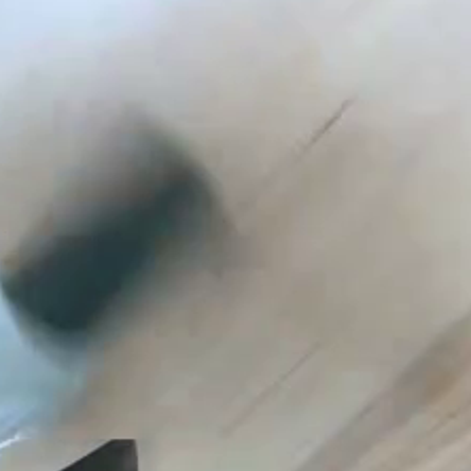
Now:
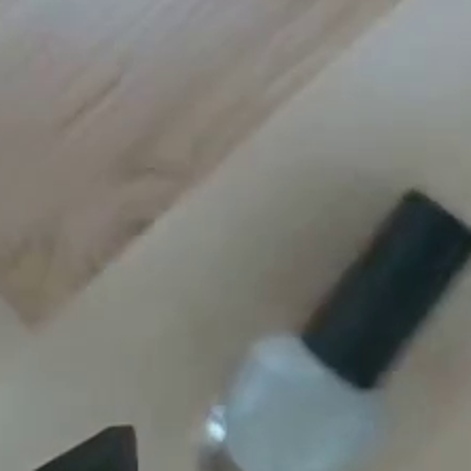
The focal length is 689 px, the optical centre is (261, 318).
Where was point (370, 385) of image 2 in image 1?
moved
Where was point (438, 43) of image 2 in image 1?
out of view
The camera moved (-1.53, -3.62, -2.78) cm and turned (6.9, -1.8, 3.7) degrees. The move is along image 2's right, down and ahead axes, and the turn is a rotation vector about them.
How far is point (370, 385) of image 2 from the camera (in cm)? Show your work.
In image 1: it moved, so can't triangulate
Depth by eye ~ 12.4 cm
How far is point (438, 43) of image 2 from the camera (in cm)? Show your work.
In image 1: out of view, so can't triangulate
Depth by eye ~ 11.9 cm
